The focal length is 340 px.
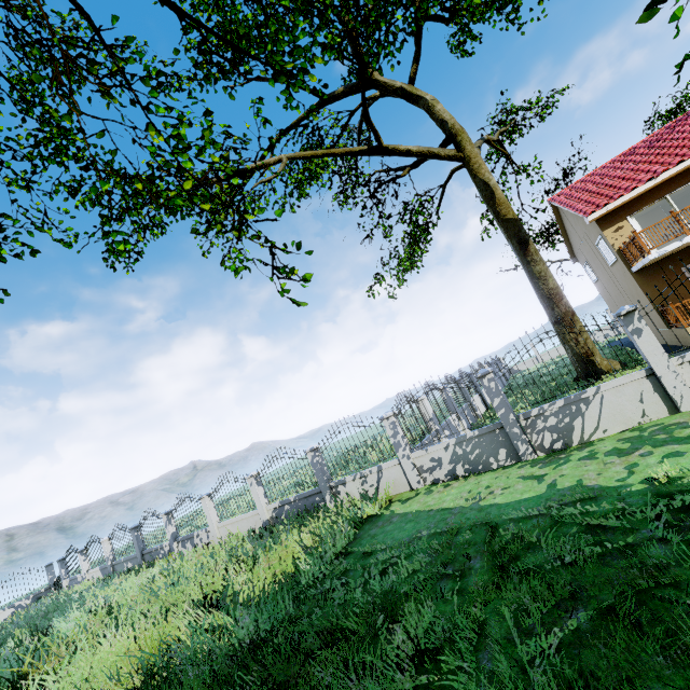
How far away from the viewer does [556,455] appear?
25.5 ft

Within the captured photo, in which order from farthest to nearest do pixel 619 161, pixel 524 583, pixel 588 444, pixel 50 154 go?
pixel 619 161 → pixel 50 154 → pixel 588 444 → pixel 524 583

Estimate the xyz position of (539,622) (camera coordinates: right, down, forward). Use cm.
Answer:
(182, 260, 323)

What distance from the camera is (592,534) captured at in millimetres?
4340

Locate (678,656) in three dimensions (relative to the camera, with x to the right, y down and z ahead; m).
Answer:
(2.43, 2.26, 2.51)

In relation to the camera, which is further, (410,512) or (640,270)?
(640,270)

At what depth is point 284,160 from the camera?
16938 mm

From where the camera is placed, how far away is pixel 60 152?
1490cm

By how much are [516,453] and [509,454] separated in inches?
7.2

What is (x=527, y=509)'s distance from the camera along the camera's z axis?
226 inches

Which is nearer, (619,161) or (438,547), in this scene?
(438,547)

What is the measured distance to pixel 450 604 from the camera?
13.9 ft

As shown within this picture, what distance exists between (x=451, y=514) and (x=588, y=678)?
15.3ft

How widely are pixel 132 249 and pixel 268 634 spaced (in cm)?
1865

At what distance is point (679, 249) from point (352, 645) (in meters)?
18.6

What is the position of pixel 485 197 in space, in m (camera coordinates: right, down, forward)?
(6.59, -6.89, 16.16)

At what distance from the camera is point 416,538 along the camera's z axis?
20.5 feet

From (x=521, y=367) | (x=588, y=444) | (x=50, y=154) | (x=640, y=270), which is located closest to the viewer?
(x=588, y=444)

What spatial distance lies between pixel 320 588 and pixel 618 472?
541 centimetres

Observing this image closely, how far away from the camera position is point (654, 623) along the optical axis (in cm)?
283

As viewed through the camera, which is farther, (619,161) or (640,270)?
(619,161)

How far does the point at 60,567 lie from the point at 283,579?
24.5 m

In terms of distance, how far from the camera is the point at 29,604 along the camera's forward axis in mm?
22094
